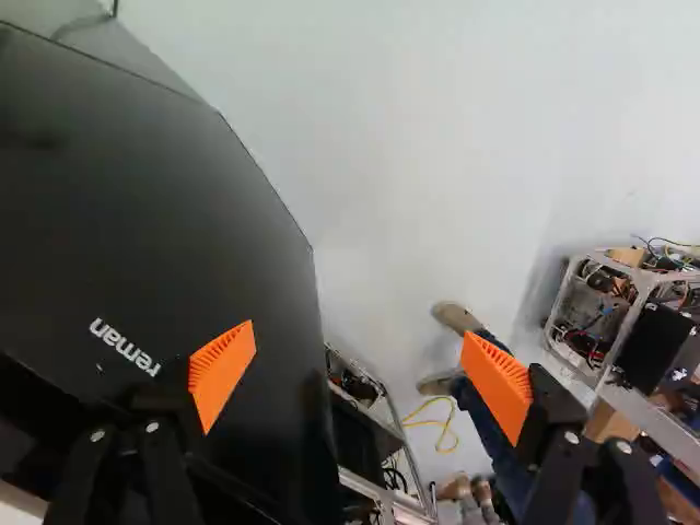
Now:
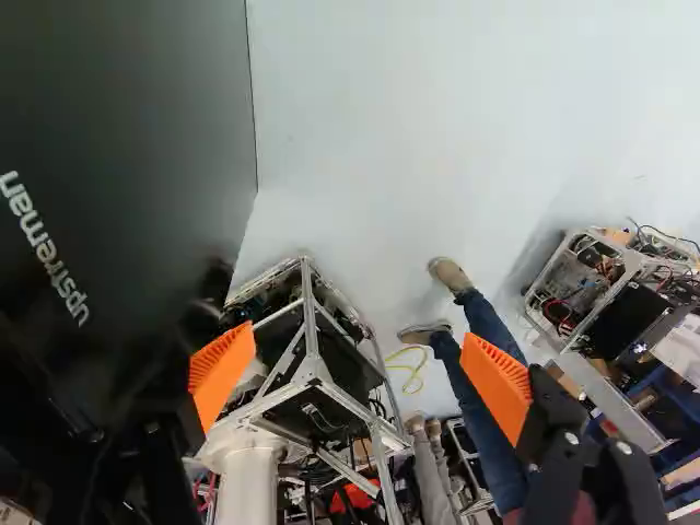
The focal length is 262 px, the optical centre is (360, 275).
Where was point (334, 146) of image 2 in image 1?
[318, 220]
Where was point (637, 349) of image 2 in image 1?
[675, 376]
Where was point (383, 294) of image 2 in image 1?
[392, 347]
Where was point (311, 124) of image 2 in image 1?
[294, 206]
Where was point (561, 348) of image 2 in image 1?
[596, 383]
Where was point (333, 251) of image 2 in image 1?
[333, 312]
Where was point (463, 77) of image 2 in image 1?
[423, 143]
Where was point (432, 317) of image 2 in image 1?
[448, 365]
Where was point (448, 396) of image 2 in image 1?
hidden
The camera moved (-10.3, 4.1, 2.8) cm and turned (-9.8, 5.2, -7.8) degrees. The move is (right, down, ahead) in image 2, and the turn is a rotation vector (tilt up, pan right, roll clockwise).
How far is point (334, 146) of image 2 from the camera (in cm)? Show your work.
In image 1: (318, 220)
Lens distortion: small
With the camera's turn undone = (318, 220) rotated by (9.8, -5.2, 7.8) degrees = (302, 162)
Parallax in x = 302 − 334 = -32 px
Pixels from centre = 302 − 360 = -58 px
Depth = (focal length × move right − pixels from centre × move ahead) ÷ parallax = (262 × (-10.3) − (-58) × 2.8) ÷ (-32) = (-2698.6 − (-162.4)) ÷ (-32) = -2536.2 ÷ (-32) = 79.3 cm
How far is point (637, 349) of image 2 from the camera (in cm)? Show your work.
In image 1: (675, 376)
Lens distortion: too large to triangulate
Depth by eye ≈ 95.8 cm
